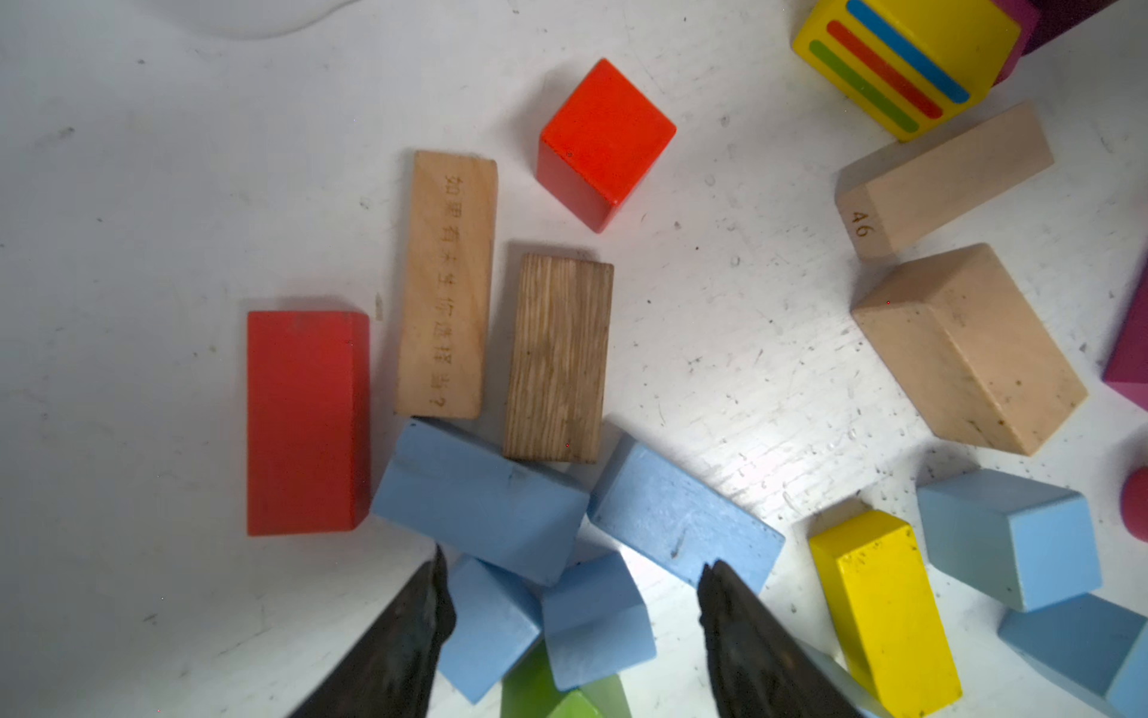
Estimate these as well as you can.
Measured horizontally, which is nearer the left border of the photo: the small blue cube at pixel (1010,537) or the red cube at pixel (603,140)?
The red cube.
Split the photo with one vertical cut so the red cube at pixel (603,140) and the small blue cube at pixel (1010,537) land in different parts: is the red cube at pixel (603,140) in the right or left part?
Left.
If the photo were read like a map with north at the top, which of the small blue cube at pixel (1010,537) or the red cube at pixel (603,140) would be further south?
The small blue cube.
